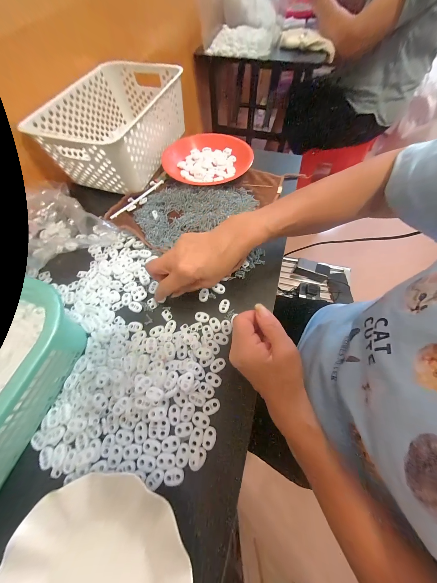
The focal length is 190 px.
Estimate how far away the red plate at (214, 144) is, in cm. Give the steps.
Edges: (161, 158), (253, 158)
Real size ≈ 21.2 cm
Size in pixels = 253 − 161 = 92 px
Distance = focal length × real size / size in pixels = 190 × 21.2 / 92 = 43.8 cm
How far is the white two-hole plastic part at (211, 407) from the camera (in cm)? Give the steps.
Edges: (203, 411), (219, 401)
Real size ≈ 2.5 cm
Size in pixels = √((219 − 203)² + (411 − 401)²) = 19 px
Distance = focal length × real size / size in pixels = 190 × 2.5 / 19 = 25.0 cm
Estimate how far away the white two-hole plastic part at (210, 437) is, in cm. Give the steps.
Edges: (212, 426), (207, 451)
Real size ≈ 3.0 cm
Size in pixels = √((212 − 207)² + (451 − 426)²) = 25 px
Distance = focal length × real size / size in pixels = 190 × 3.0 / 25 = 22.8 cm
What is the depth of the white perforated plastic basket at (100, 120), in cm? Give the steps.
Edges: (17, 127), (184, 127)
Real size ≈ 37.1 cm
Size in pixels = 184 − 17 = 167 px
Distance = focal length × real size / size in pixels = 190 × 37.1 / 167 = 42.2 cm
